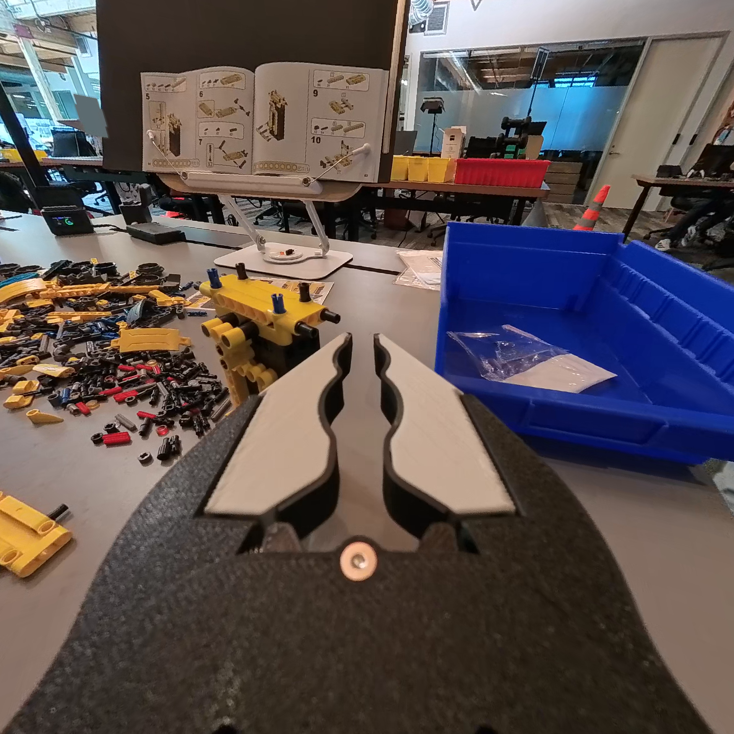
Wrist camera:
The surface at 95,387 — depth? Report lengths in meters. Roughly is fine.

0.27

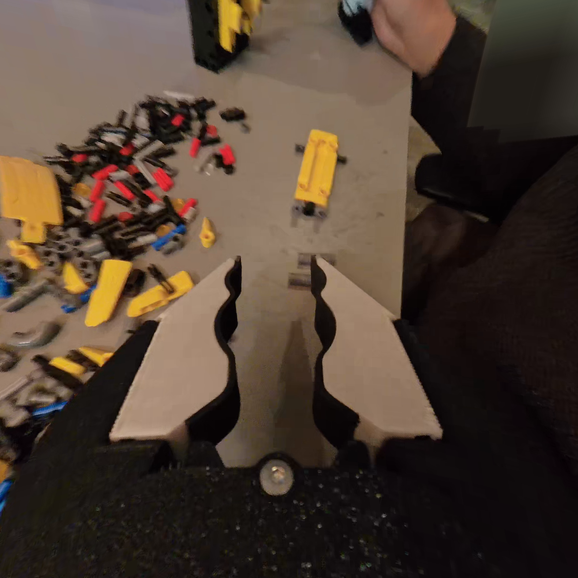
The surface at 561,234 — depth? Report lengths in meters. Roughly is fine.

0.21

